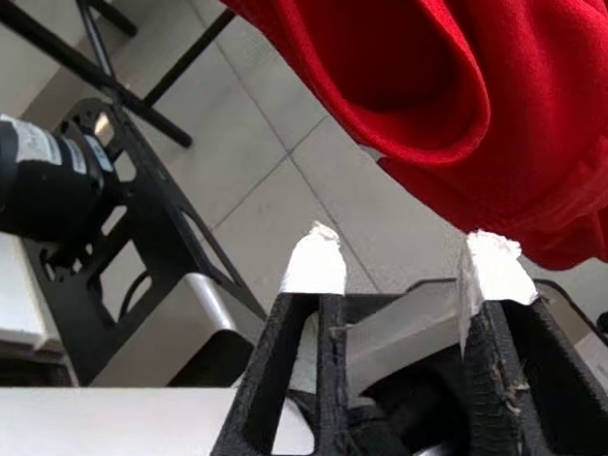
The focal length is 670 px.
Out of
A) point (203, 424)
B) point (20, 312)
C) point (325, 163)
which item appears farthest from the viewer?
point (20, 312)

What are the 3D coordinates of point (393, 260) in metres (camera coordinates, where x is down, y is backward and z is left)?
(0.051, -1.042, -0.143)

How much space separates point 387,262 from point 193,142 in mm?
545

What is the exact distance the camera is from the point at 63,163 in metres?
0.520

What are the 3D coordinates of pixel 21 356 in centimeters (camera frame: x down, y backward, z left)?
(25.8, -134.5, 56.5)

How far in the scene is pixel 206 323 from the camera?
1.456 ft

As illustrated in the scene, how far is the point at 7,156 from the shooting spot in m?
0.487

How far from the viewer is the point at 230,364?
1.444 feet

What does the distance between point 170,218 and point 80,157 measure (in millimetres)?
99

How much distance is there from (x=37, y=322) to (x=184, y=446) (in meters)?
1.143

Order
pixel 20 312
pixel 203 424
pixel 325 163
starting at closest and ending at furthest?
pixel 203 424
pixel 325 163
pixel 20 312

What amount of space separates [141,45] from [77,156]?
1093 millimetres

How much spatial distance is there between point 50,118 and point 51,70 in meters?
0.118

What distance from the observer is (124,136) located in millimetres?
555

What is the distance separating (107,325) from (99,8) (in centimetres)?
115.9

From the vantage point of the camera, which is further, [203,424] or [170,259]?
[170,259]

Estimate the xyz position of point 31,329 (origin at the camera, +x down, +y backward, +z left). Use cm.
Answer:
(20.6, -136.0, 54.9)

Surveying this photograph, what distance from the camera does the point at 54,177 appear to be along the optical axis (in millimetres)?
510

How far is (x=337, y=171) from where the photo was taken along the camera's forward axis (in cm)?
115.7

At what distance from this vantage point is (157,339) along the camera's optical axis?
468 millimetres

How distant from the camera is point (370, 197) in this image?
3.614ft

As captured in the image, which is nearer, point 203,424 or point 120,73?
point 203,424
